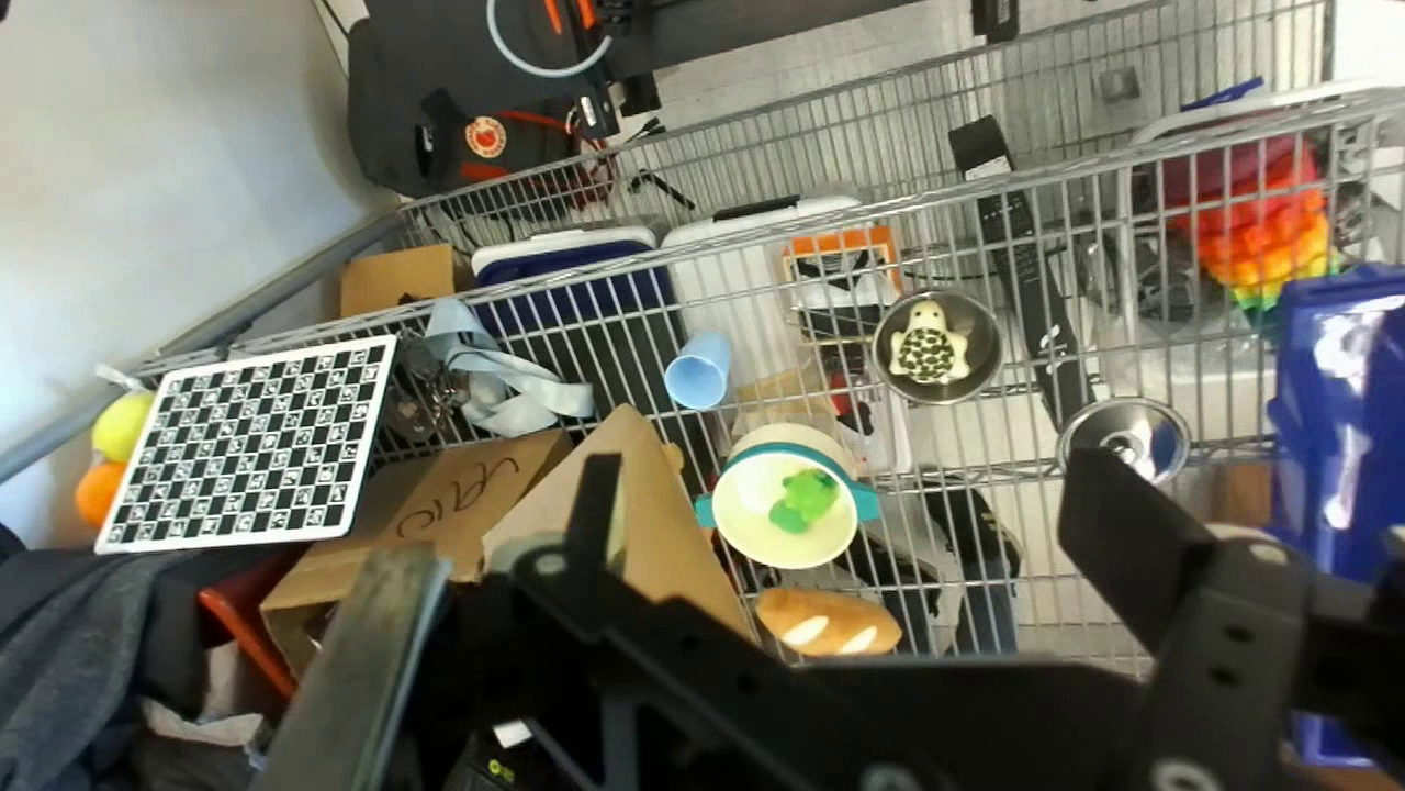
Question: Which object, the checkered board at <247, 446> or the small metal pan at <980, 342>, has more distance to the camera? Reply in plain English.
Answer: Probably the checkered board.

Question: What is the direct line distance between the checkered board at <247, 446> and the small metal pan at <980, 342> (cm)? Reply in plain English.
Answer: It's about 67.8 centimeters.

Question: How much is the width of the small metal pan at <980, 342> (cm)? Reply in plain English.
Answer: About 9.3 centimeters, judging by the image.

